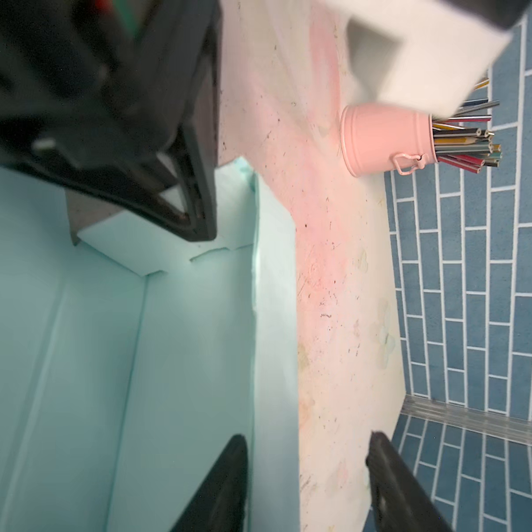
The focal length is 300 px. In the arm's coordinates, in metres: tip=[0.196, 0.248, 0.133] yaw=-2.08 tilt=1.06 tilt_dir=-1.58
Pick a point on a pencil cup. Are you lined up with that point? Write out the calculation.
Pencil cup: at (387, 135)
Going straight down, the gripper lands at: (279, 442)
Error right in the image ≈ 0.308 m
Error up in the image ≈ 0.210 m
Image right, in the arm's axes = (cos(yaw), sin(yaw)) = (cos(-2.08), sin(-2.08)) = (-0.487, -0.873)
Image up, in the arm's axes = (-sin(yaw), cos(yaw)) = (0.873, -0.487)
Move = error right · image right + error up · image up = 0.308 · (-0.487, -0.873) + 0.210 · (0.873, -0.487) = (0.033, -0.371) m
New position = tip + move = (0.196, 0.248) + (0.033, -0.371) = (0.229, -0.123) m
Length of the move = √(0.033² + (-0.371)²) = 0.372 m
Lined up (within 0.02 m)? 0.372 ≥ 0.02, so no
